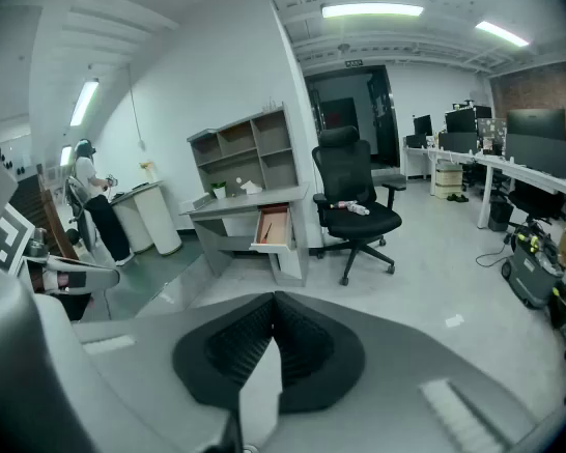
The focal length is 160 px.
Say the depth of the point at column 363, row 186. In feet, please.
4.4 feet
Roughly how far is the screwdriver @ column 267, row 228 from the point at column 273, row 246 in the actual scene? In feet, please.
0.6 feet
Depth to the screwdriver @ column 267, row 228, please. In feet, please.
3.3 feet
